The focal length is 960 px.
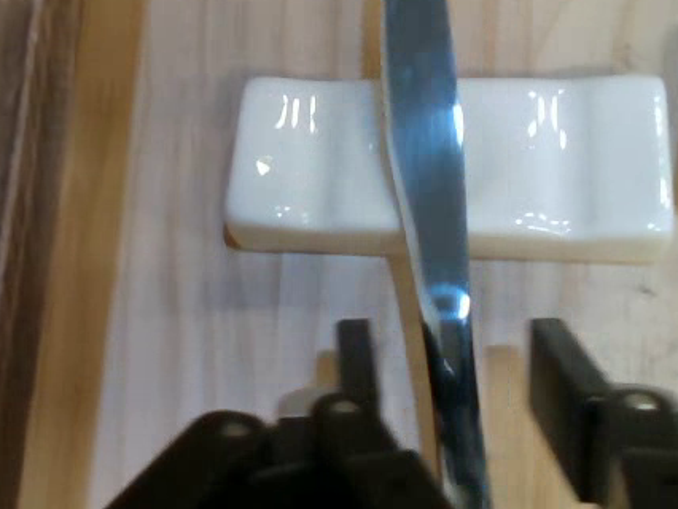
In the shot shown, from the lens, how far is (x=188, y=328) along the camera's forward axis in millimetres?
252

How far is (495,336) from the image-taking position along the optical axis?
241mm

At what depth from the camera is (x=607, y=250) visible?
230 millimetres

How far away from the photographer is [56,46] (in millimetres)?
157

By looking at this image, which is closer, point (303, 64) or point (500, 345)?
point (500, 345)

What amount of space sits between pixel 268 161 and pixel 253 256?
2.8 cm

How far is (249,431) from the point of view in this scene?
130 mm

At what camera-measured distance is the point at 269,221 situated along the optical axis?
0.236 metres

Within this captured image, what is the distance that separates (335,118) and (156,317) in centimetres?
7.1

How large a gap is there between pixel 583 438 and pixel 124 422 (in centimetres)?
13.7

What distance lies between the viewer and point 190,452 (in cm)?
12.5

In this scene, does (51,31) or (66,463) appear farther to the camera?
(66,463)

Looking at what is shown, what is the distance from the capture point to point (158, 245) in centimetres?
25.7

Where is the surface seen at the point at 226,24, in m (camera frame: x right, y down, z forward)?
(-0.032, -0.065, 0.268)

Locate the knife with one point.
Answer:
(425,142)

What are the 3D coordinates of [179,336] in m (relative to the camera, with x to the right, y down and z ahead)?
(-0.042, 0.022, 0.252)

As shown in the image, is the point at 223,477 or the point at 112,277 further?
the point at 112,277
